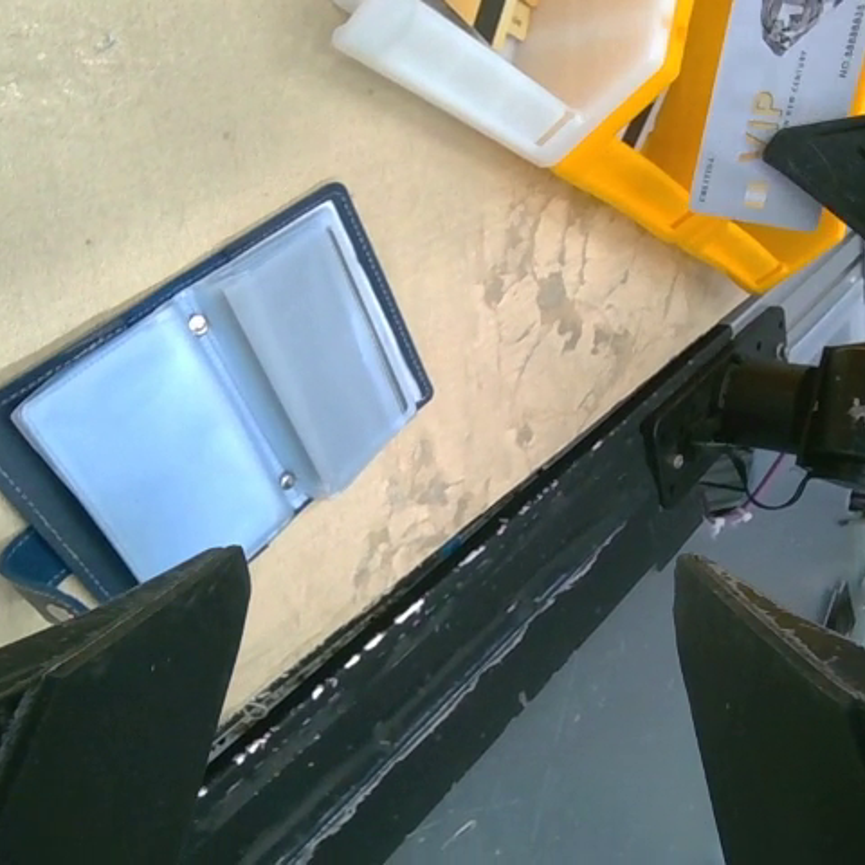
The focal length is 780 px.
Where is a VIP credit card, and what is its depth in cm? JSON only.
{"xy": [797, 40], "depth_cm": 28.9}
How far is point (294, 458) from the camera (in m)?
0.301
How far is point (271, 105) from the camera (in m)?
0.278
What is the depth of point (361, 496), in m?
0.341
